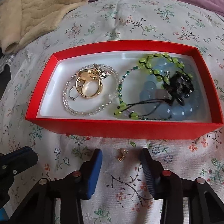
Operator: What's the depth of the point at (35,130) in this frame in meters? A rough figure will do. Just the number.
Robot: 0.15
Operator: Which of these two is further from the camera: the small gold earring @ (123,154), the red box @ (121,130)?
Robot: small gold earring
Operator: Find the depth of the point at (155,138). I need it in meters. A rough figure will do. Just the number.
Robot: 0.11
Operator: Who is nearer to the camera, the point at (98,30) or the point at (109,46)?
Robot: point at (109,46)
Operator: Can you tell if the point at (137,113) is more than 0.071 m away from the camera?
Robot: Yep
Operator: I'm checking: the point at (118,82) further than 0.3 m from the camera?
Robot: Nope
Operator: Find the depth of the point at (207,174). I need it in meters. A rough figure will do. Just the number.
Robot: 0.08
